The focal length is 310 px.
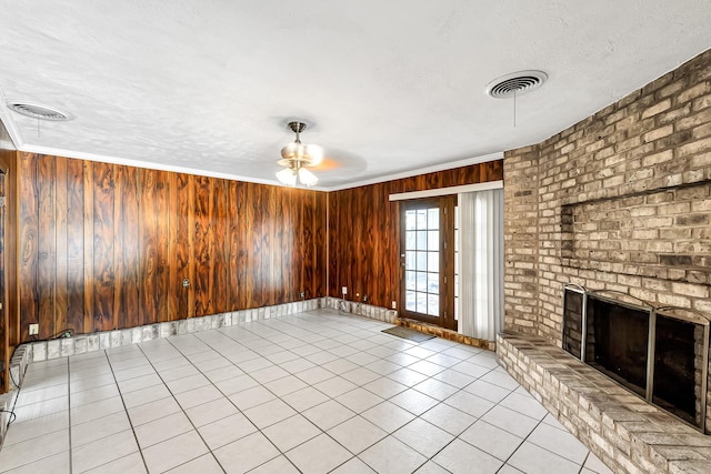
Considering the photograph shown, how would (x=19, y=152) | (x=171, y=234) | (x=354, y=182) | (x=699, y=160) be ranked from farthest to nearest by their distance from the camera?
(x=354, y=182) > (x=171, y=234) > (x=19, y=152) > (x=699, y=160)

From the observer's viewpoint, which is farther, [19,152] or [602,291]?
[19,152]

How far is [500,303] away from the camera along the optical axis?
3982 mm

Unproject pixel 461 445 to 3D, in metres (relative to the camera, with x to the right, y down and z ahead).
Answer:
(0.75, 1.48, 2.19)

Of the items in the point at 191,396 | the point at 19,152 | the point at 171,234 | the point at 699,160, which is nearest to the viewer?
the point at 699,160

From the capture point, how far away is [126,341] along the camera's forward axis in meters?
4.26

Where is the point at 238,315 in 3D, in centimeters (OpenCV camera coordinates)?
(-203, 137, 537)

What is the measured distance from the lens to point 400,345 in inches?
168

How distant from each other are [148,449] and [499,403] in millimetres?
2781

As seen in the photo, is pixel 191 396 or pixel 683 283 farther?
pixel 191 396

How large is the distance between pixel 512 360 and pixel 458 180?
2388mm

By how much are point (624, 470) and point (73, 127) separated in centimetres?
512

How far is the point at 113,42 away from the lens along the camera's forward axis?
1.67 metres

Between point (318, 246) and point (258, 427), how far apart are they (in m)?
4.30

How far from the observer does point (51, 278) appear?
148 inches

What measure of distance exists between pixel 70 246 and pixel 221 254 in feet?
6.14

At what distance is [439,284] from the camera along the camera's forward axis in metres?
4.65

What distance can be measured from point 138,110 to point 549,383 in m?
4.14

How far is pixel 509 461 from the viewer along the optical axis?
2029 millimetres

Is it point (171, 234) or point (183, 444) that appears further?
point (171, 234)

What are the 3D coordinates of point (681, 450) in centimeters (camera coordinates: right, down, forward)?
(174, 114, 166)

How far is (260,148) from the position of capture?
3.65 meters

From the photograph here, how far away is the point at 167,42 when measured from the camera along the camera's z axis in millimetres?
1670
